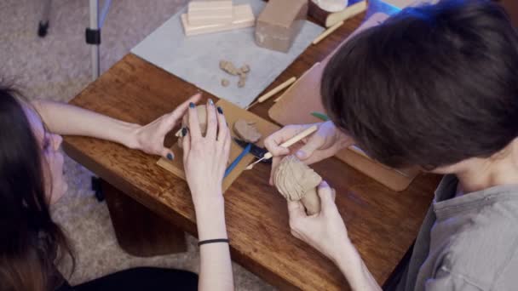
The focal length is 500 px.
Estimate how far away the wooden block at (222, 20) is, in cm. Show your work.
Opposite edges: (180, 19), (252, 9)
True size across the view: about 18.0 cm
Size in the image = sqrt((252 - 180)^2 + (19 - 9)^2) = 73 px
Distance = focal length * true size / size in the image = 500 * 18.0 / 73 = 123.3 cm
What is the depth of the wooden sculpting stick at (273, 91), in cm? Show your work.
Opposite edges: (245, 109), (296, 77)
True size across the view: about 13.7 cm
Size in the image = sqrt((296 - 245)^2 + (109 - 77)^2) = 60 px
Distance = focal length * true size / size in the image = 500 * 13.7 / 60 = 114.2 cm
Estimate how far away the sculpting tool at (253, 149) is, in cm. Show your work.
Opposite edges: (234, 141), (271, 159)
True size across the view: about 8.3 cm
Size in the image = sqrt((271 - 234)^2 + (159 - 141)^2) = 41 px
Distance = focal length * true size / size in the image = 500 * 8.3 / 41 = 101.2 cm
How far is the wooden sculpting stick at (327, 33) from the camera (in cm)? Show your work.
Opposite edges: (312, 43), (343, 20)
True size across the view: about 9.9 cm
Size in the image = sqrt((343 - 312)^2 + (43 - 20)^2) = 39 px
Distance = focal length * true size / size in the image = 500 * 9.9 / 39 = 126.9 cm
